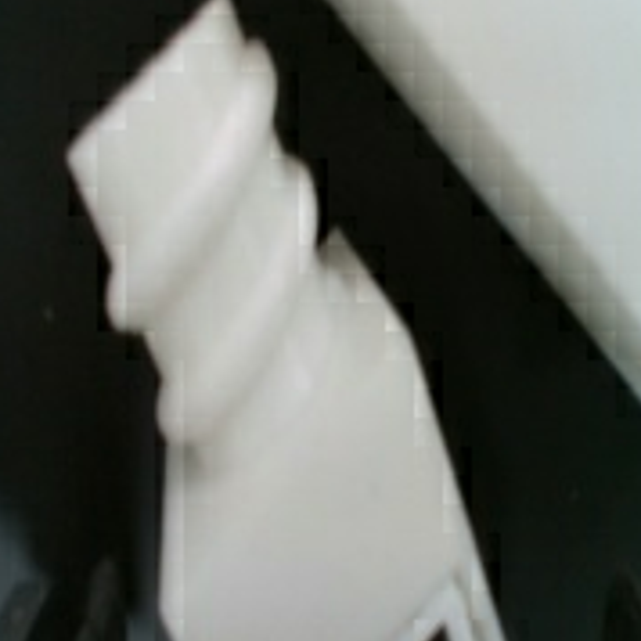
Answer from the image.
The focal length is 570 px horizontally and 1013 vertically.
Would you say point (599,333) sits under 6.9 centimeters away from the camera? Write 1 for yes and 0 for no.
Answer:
0
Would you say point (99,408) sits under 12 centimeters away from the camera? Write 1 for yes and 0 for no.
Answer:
1
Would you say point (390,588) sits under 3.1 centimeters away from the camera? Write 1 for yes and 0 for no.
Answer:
0
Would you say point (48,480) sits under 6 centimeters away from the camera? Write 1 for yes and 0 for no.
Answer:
0
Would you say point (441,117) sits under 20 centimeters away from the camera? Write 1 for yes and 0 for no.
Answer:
1
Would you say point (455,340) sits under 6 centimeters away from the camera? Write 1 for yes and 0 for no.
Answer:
0
